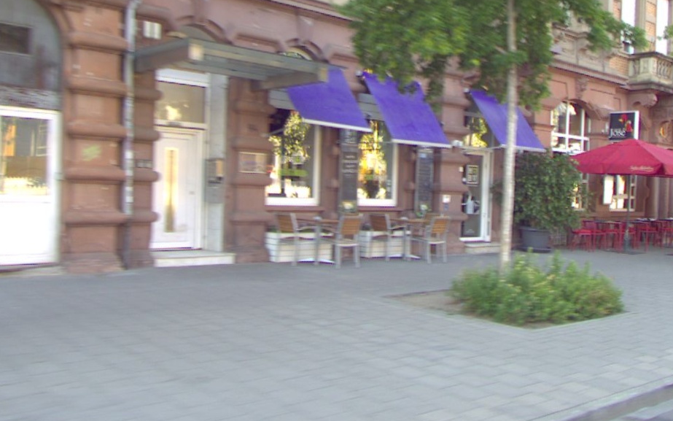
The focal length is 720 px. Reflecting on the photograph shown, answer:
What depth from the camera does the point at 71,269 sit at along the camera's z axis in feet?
32.9

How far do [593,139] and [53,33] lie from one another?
15.0 meters

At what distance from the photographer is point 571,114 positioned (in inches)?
764

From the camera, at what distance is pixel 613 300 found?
900 centimetres

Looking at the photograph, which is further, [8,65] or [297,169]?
[297,169]

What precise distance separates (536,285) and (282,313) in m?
3.12

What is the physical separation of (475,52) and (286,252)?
5.10 metres

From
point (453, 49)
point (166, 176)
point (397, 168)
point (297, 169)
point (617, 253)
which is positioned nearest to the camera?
point (453, 49)

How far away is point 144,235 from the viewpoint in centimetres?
1115

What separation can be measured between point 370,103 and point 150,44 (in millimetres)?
5635

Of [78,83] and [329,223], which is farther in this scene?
[329,223]

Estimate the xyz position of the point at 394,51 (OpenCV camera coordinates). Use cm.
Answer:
(81, -215, 1019)

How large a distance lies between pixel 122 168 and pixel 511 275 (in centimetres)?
565

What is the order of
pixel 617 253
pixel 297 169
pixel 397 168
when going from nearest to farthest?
1. pixel 297 169
2. pixel 397 168
3. pixel 617 253

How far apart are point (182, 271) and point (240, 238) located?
6.87ft

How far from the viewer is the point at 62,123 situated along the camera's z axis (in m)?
10.1

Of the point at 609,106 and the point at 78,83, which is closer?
the point at 78,83

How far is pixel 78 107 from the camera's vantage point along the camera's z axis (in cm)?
1006

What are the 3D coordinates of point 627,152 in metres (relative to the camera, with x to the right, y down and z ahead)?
(6.82, -1.32, 17.10)

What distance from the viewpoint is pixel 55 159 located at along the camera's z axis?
1017 centimetres

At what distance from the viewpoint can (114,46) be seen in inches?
408

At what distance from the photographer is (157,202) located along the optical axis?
481 inches

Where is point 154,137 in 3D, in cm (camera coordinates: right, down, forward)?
(-302, -117, 1194)
